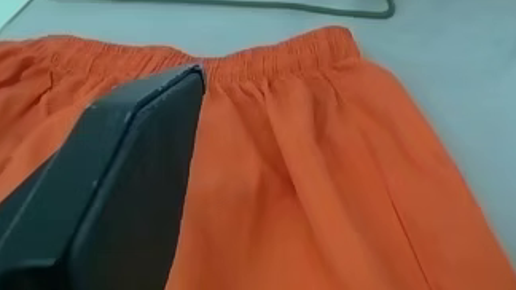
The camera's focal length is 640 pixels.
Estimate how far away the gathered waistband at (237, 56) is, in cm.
40.6
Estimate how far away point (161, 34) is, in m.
0.461
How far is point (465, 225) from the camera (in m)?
0.278
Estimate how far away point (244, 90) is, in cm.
36.6
